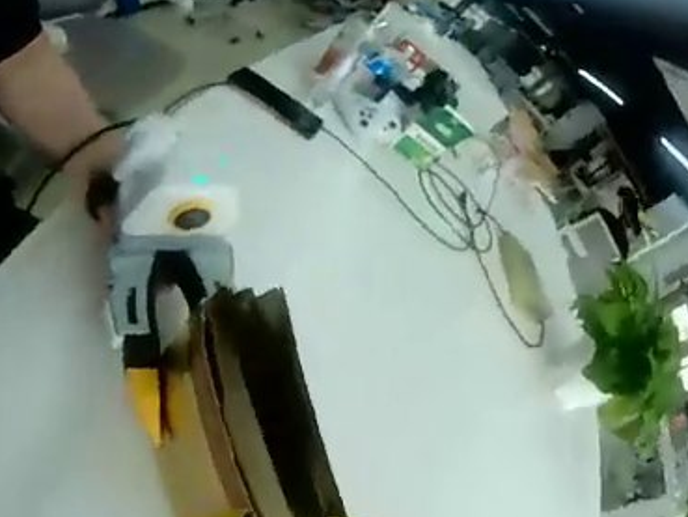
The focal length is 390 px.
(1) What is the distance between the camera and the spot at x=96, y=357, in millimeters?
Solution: Somewhere near 243 millimeters.
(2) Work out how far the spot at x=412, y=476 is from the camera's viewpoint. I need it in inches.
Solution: The depth is 14.9 inches.
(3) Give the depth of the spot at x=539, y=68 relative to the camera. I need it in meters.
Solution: Its depth is about 5.059 meters.
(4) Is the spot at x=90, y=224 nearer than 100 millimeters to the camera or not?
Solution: no
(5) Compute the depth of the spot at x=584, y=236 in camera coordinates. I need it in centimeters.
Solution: Roughly 285.6 centimeters.
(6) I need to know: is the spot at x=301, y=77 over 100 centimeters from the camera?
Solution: no
